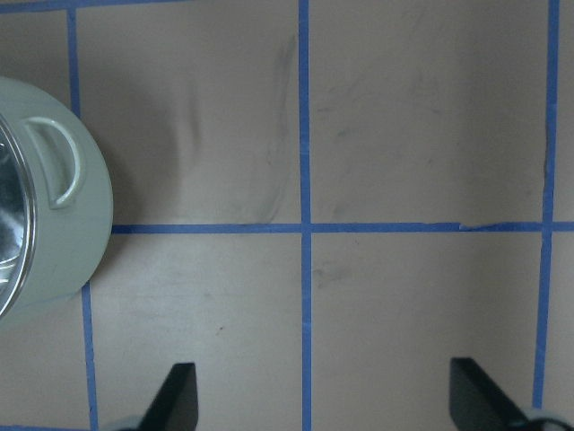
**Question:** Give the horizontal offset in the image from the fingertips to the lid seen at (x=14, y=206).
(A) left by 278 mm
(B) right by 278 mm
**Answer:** (A) left by 278 mm

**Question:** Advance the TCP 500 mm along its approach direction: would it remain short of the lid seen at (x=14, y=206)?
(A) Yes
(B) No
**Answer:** (B) No

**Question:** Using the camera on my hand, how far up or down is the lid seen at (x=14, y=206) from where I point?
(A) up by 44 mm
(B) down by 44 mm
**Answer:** (A) up by 44 mm

